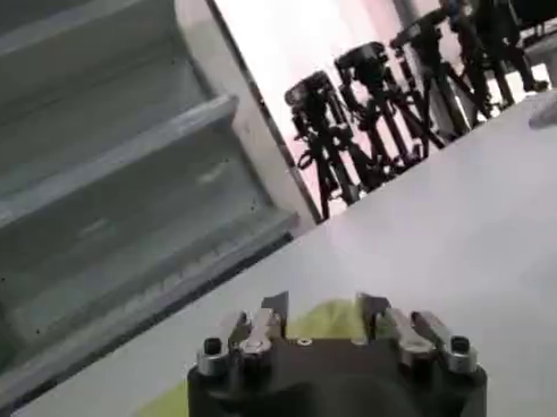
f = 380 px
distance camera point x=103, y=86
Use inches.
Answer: ~50.6 in
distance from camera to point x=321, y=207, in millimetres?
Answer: ~1414 mm
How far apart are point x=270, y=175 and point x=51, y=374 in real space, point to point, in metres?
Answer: ~0.877 m
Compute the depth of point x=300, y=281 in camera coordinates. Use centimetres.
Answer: ~43.1 cm
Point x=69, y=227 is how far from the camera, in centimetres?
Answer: ~123.6 cm
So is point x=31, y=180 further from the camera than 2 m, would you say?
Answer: no
